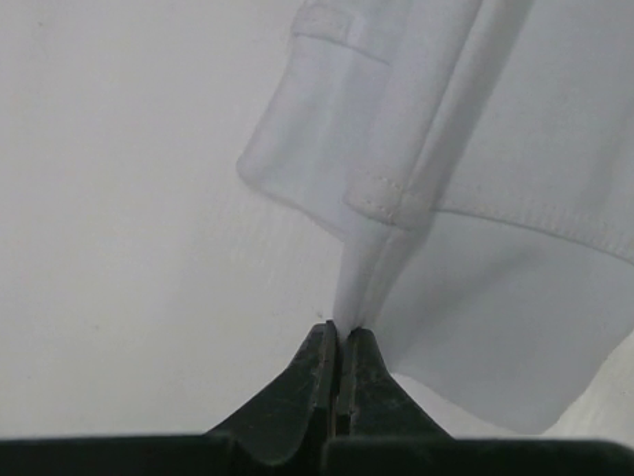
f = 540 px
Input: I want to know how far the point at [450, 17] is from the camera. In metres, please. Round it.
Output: 0.19 metres.
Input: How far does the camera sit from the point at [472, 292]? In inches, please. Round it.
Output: 8 inches.
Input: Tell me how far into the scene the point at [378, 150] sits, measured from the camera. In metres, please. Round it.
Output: 0.20 metres.
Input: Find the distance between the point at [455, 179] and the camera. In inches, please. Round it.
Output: 8 inches.
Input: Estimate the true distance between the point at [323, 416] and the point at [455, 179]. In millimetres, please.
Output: 134 millimetres.
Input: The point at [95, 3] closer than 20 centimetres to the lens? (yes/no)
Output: No.
